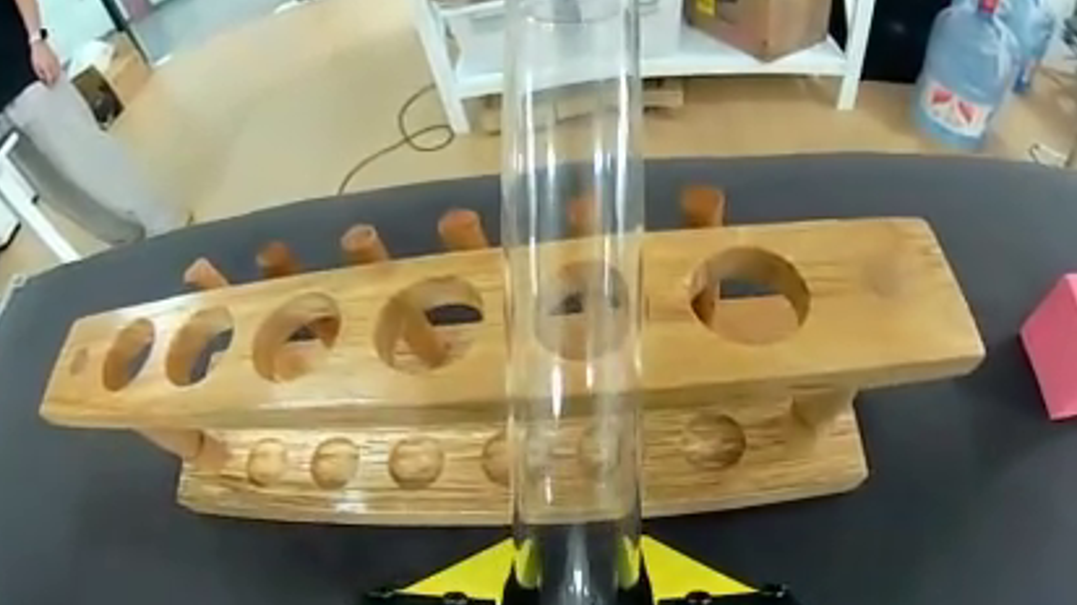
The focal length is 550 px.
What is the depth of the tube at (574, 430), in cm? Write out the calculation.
True size ≈ 2.1 cm
Edge pixels: (509, 430), (640, 430)
Size in pixels = 640 - 509 = 131 px
Depth = focal length × true size / size in pixels = 550 × 2.1 / 131 = 8.8 cm
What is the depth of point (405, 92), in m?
1.690
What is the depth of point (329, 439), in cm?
16.7
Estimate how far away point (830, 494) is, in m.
0.155
